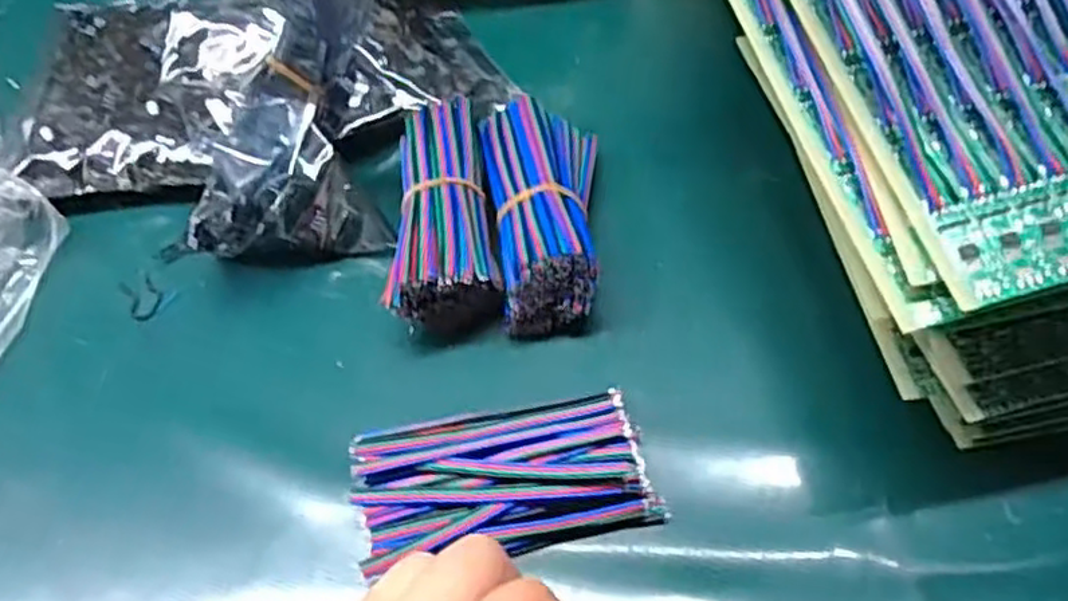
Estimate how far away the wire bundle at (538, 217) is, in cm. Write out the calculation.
Edges: (527, 95), (559, 335)
Real span ≈ 10.2 cm
Apparent span = √((559 - 527)² + (335 - 95)²) = 242 px
Focal length ≈ 840 px
Depth = focal length · real span / apparent span = 840 · 10.2 / 242 = 35.4 cm
